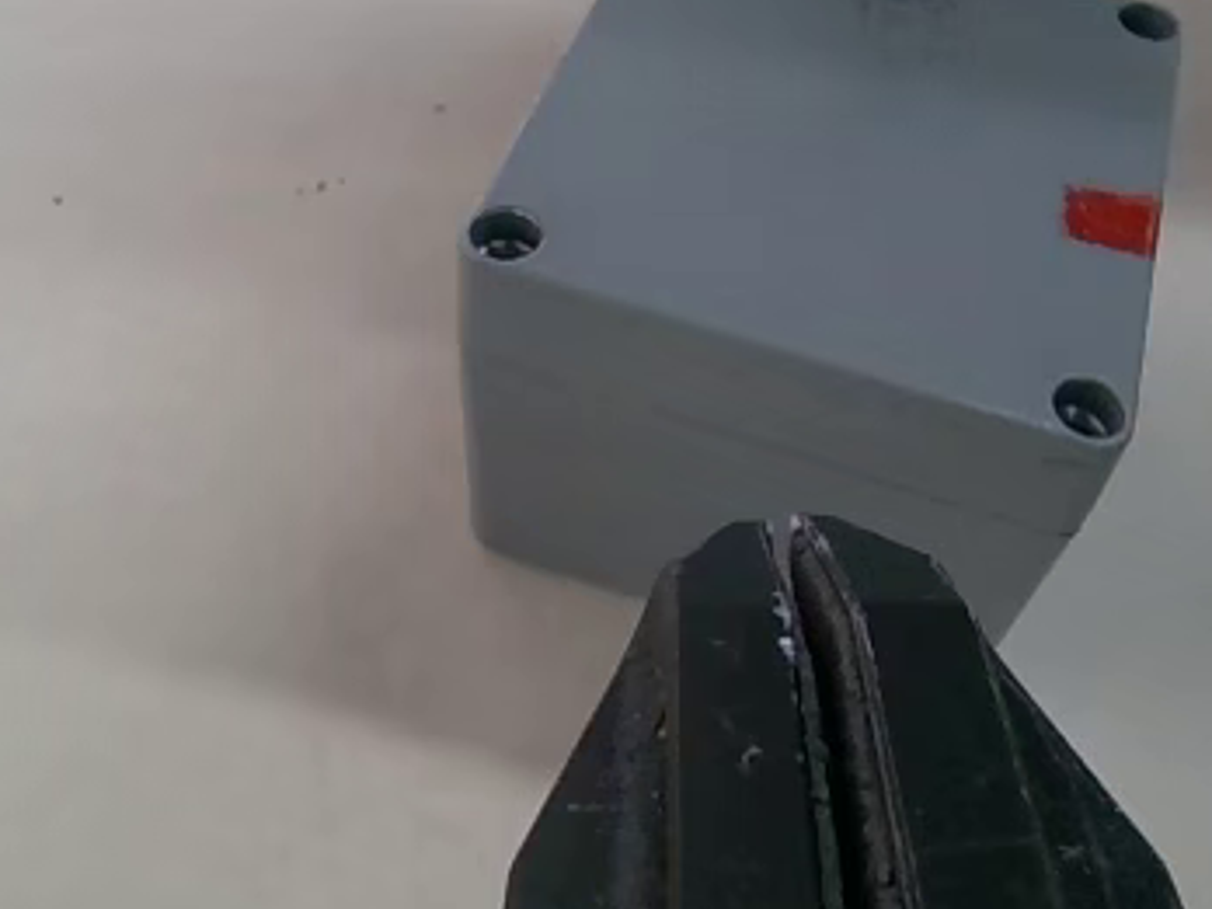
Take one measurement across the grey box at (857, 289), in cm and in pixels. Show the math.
True span ≈ 6.8 cm
Edge pixels: (493, 191), (1142, 366)
Span in the image = √((1142 − 493)² + (366 − 191)²) = 672 px
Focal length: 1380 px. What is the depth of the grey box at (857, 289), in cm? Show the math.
Distance from the camera = focal length × true span ÷ span in the image = 1380 × 6.8 ÷ 672 = 14.0 cm
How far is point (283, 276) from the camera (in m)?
0.207
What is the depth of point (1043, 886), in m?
0.062
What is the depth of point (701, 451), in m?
0.150
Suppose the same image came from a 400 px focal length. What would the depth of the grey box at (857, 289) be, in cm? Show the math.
Distance from the camera = focal length × true span ÷ span in the image = 400 × 6.8 ÷ 672 = 4.0 cm
